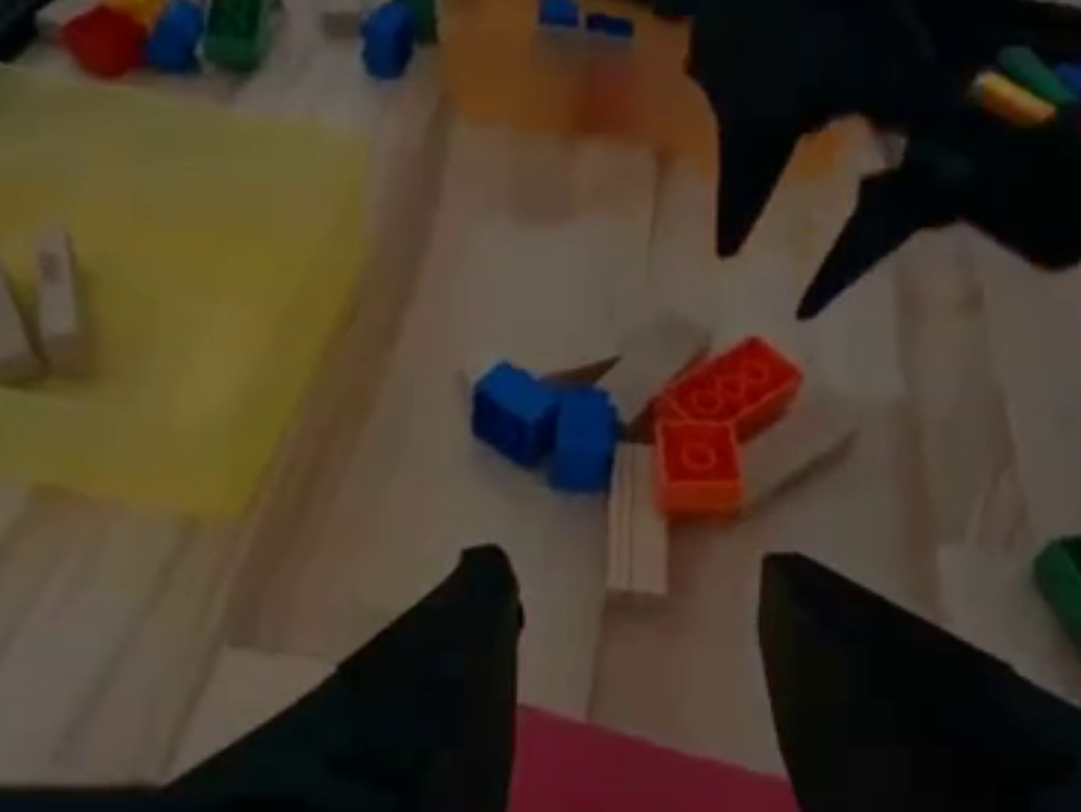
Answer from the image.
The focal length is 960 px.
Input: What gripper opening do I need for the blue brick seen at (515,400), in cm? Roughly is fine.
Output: Looks like 4 cm.
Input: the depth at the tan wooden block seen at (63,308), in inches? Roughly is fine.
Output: 16 in from the camera.
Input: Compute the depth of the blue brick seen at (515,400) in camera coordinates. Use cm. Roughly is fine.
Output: I'd estimate 40 cm.
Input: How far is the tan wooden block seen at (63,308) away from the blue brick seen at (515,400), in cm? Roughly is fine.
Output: About 20 cm.
